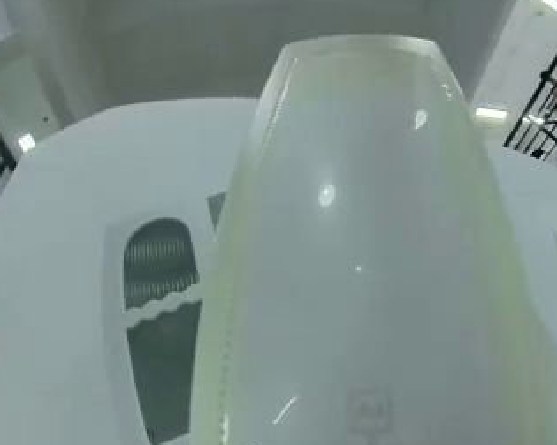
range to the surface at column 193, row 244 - 67.9 cm.
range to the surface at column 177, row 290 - 59.4 cm.
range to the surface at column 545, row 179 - 131.4 cm.
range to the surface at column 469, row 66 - 358.2 cm.
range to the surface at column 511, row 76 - 361.4 cm.
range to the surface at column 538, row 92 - 285.6 cm.
